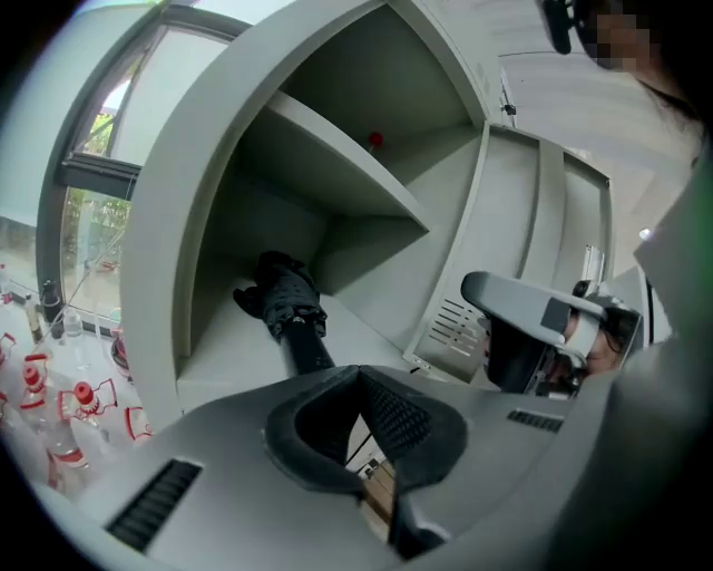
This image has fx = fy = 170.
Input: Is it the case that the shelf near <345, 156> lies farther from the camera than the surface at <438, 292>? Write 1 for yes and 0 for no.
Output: 0
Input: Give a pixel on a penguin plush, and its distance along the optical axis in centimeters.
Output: I don't see any penguin plush in this image.
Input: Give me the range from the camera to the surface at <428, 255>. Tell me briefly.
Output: Approximately 24.7 centimetres.
